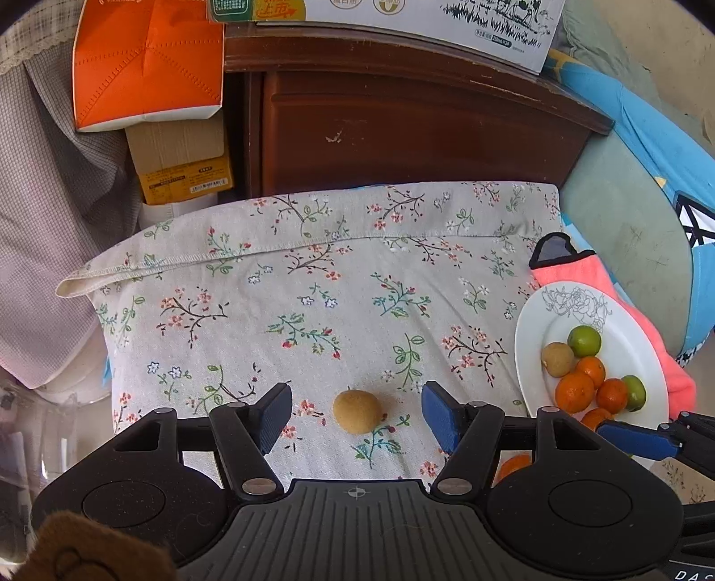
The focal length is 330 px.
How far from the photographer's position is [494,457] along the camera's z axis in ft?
0.256

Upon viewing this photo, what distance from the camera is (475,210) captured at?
336mm

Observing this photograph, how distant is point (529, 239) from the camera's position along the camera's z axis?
1.240 ft

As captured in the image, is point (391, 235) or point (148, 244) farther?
point (391, 235)

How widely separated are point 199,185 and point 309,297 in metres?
0.277

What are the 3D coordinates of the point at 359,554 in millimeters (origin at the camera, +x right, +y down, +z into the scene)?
(0, 39, 42)

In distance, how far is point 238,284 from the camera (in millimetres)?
252

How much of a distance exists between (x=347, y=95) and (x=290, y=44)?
2.85 inches

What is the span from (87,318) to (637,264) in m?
0.771

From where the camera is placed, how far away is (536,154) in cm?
35.2

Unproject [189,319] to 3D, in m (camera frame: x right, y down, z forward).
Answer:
(-0.125, 0.008, 0.225)

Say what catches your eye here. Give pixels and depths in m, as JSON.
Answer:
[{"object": "brown longan-like fruit", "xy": [356, 411], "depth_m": 0.186}, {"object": "orange box", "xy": [148, 63], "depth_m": 0.210}, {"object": "dark wooden cabinet", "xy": [416, 130], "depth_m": 0.284}]

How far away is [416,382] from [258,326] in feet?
0.390

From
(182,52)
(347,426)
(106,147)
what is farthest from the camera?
(106,147)

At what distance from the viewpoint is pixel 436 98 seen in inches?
10.14

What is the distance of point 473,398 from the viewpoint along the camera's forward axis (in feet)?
0.738

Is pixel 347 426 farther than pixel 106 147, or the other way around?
pixel 106 147

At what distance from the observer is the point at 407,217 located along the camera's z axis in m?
0.311
